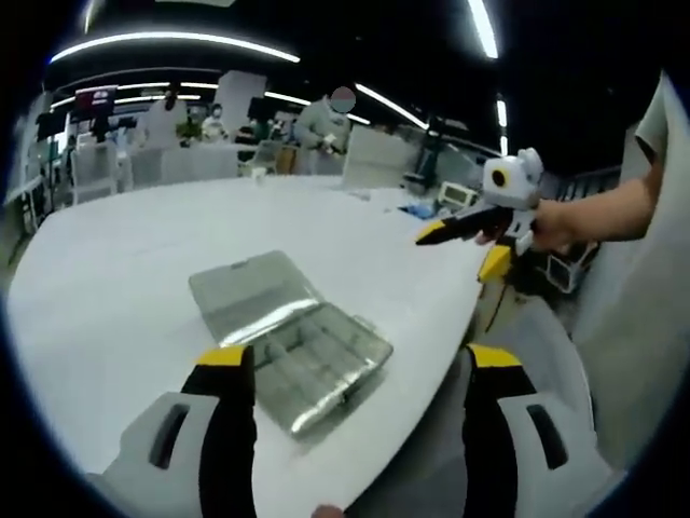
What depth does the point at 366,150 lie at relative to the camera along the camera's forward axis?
125.3 cm

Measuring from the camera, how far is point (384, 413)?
8.71 inches

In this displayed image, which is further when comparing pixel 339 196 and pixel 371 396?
pixel 339 196

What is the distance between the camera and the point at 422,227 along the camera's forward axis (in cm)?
94.2

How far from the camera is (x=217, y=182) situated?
3.014 ft

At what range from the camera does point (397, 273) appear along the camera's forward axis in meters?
0.54

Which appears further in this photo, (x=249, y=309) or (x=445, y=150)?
(x=445, y=150)

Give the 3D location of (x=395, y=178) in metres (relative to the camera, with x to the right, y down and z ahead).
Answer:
(0.304, -0.546, 1.665)

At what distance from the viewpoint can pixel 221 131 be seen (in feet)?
9.11

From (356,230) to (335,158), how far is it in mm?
1108

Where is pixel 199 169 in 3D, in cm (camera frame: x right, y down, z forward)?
(-77.2, -40.0, 89.7)

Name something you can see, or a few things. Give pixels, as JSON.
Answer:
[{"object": "white tabletop", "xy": [129, 281]}]

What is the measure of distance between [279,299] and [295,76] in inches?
198.81

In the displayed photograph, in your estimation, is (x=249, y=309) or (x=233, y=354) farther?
(x=249, y=309)

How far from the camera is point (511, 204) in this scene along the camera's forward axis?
0.25 meters

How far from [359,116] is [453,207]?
394.8 cm

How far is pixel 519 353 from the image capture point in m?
0.22

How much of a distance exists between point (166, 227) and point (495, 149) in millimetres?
5654
